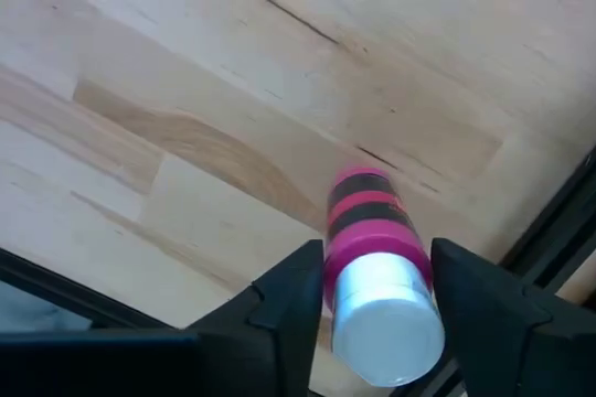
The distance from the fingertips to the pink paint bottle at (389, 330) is 32 millimetres.
